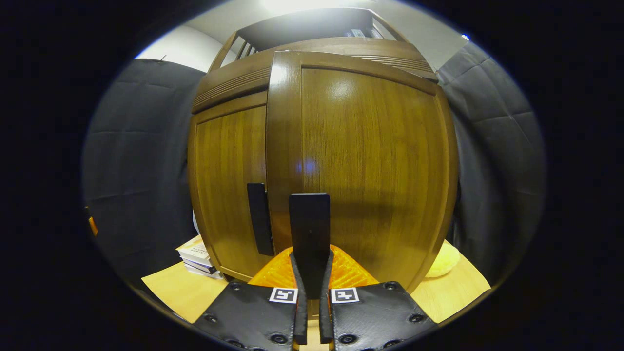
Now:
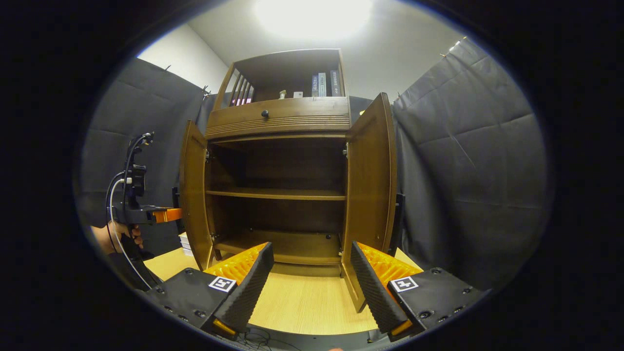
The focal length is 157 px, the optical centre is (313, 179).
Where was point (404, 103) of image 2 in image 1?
[445, 77]
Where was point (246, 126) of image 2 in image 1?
[253, 78]
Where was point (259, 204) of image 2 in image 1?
hidden
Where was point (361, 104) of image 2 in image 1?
hidden
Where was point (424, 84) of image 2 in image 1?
[464, 56]
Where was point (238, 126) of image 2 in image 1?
[239, 83]
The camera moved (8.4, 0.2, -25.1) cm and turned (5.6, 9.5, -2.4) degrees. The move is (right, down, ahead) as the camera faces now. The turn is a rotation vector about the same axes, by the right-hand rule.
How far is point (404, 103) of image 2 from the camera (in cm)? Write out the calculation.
Same point in image 1: (445, 77)
Lens distortion: too large to triangulate
Depth by eye ≈ 101.1 cm
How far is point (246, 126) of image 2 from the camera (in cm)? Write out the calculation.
Same point in image 1: (253, 78)
Lens distortion: too large to triangulate
Depth by eye ≈ 48.1 cm
